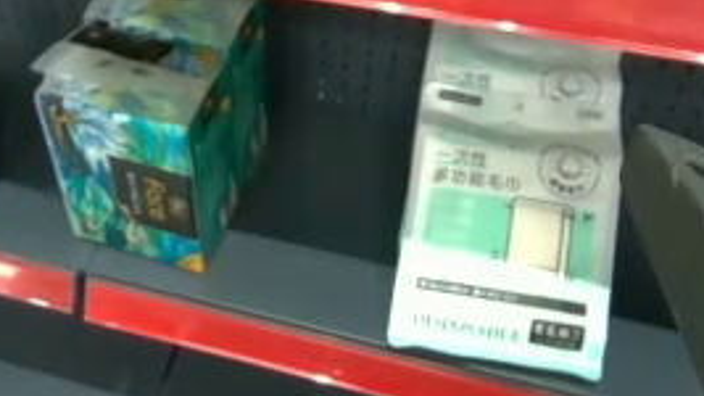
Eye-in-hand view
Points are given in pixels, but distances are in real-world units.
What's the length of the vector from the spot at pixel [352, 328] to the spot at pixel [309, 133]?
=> Roughly 0.215 m in a straight line.
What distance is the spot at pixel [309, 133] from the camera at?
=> 0.855 m or so.
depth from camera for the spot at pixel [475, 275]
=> I'd say 0.724 m.
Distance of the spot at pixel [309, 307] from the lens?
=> Roughly 0.742 m.
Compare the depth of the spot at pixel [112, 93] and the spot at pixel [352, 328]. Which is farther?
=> I'd go with the spot at pixel [352, 328].
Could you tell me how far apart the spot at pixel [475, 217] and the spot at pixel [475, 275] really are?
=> Around 0.048 m.
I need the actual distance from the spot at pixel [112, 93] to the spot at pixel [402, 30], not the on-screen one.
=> About 0.293 m apart.
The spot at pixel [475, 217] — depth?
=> 0.733 m.
